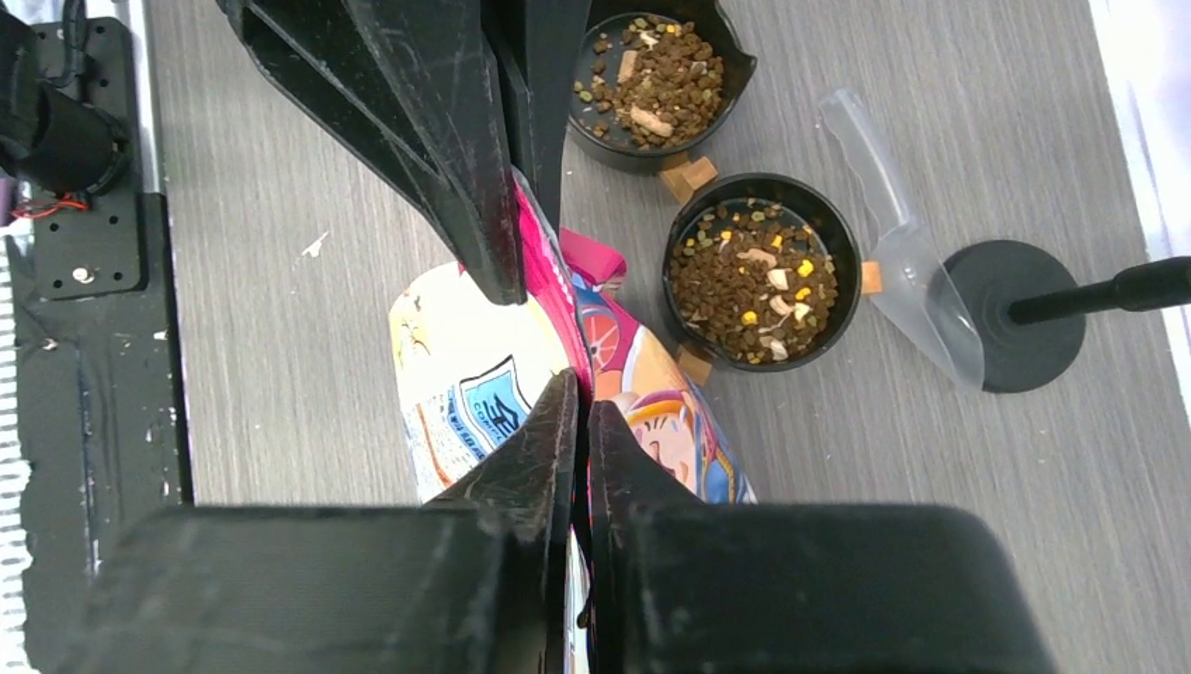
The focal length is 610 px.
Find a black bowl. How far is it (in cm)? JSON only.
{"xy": [771, 188], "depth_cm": 40.3}
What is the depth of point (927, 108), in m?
0.453
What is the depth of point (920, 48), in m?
0.458
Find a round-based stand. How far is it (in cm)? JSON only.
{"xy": [1003, 273], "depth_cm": 42.6}
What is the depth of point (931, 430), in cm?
43.1
